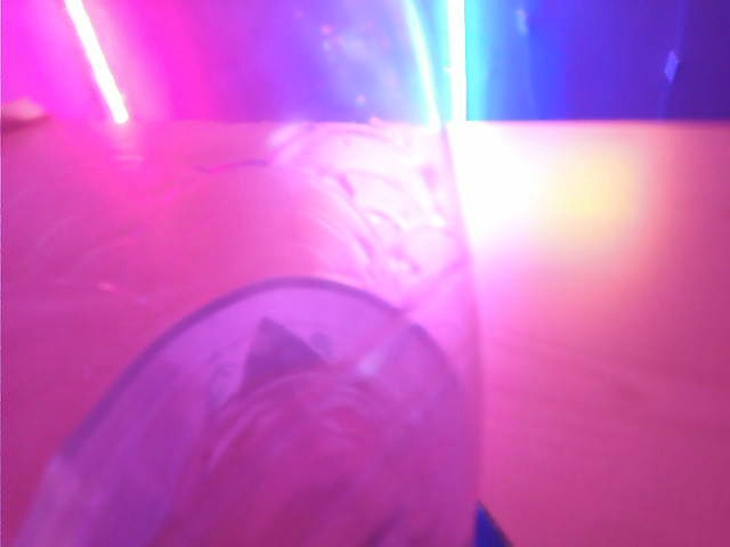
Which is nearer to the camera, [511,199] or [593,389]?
[593,389]

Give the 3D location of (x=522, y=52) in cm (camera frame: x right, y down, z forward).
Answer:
(45.8, -66.3, 157.8)

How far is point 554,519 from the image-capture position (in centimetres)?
19.3

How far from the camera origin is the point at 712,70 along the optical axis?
139.5 centimetres

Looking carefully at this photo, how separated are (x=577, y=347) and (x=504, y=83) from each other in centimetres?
154.7

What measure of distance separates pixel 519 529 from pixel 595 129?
451 millimetres

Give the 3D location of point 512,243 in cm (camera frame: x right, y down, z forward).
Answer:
(9.9, -2.0, 36.4)

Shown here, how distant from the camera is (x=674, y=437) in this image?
21.7 centimetres

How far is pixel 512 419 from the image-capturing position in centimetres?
23.4

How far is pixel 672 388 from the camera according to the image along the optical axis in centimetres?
23.8

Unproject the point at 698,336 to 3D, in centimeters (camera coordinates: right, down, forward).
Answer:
(16.6, 3.3, 26.4)

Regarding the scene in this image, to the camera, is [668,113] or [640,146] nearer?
[640,146]

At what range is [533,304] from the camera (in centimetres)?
30.3

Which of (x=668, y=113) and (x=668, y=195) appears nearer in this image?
(x=668, y=195)

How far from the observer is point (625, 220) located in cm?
36.9

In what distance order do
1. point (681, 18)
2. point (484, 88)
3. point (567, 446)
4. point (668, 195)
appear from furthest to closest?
point (484, 88) > point (681, 18) > point (668, 195) > point (567, 446)

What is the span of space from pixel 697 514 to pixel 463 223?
0.250 m

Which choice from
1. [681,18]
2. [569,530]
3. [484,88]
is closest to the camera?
[569,530]

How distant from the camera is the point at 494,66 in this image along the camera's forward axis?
1632 millimetres

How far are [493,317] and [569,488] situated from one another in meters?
0.111

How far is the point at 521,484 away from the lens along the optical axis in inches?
8.13

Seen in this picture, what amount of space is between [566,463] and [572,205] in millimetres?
238

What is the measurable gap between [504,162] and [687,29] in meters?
1.259
